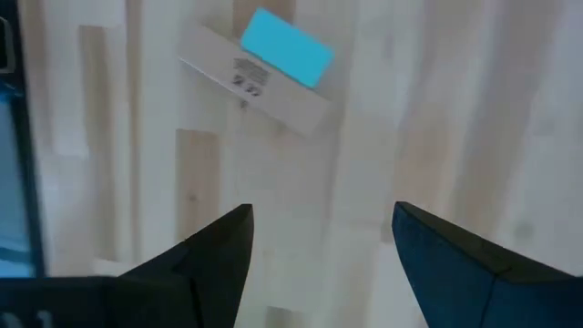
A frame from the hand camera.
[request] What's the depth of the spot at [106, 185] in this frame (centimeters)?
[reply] 26.8 centimetres.
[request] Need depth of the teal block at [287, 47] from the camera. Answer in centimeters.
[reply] 20.4 centimetres.
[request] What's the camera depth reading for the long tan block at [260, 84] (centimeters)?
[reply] 21.2 centimetres.
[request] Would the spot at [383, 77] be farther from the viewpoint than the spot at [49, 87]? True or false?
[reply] False.
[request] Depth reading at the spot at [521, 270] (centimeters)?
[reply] 6.0 centimetres.
